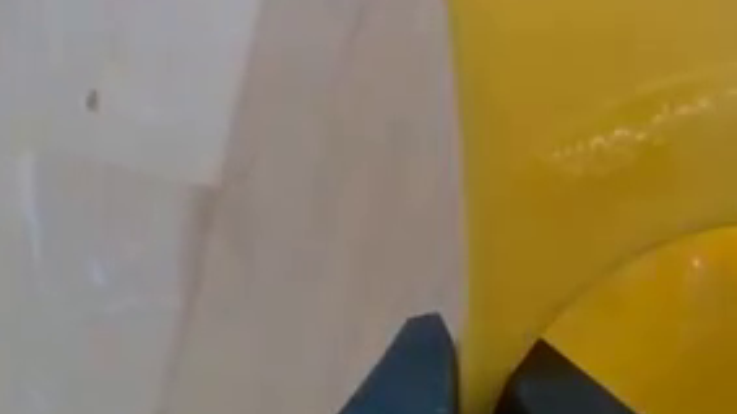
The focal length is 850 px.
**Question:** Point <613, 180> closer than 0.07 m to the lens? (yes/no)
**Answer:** no

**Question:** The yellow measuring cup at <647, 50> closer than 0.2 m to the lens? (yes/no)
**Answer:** yes

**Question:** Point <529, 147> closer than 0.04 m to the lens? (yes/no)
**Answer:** no

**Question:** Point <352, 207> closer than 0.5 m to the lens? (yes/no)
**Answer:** yes

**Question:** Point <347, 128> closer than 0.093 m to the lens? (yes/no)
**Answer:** no

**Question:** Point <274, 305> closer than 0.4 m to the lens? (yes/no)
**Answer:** yes

